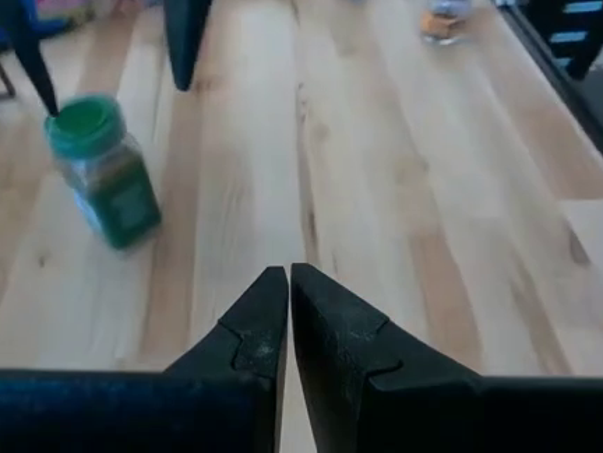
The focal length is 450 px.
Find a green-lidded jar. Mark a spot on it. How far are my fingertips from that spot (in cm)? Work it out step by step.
Where the fingertips would meet: pixel (283, 284), depth ≈ 11.0 cm
Green-lidded jar: pixel (94, 146), depth ≈ 25.0 cm
Forward = object depth − fingertip depth = 25.0 − 11.0 = 14.0 cm
Right of the fingertips ≈ -9.2 cm
Down from the fingertips ≈ -5.2 cm
Total distance = √(forward² + right² + down²) = √(14.0² + (-9.2)² + (-5.2)²) = 17.5 cm
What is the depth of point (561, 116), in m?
0.381
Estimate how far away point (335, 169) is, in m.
0.361
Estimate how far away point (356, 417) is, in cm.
6.1
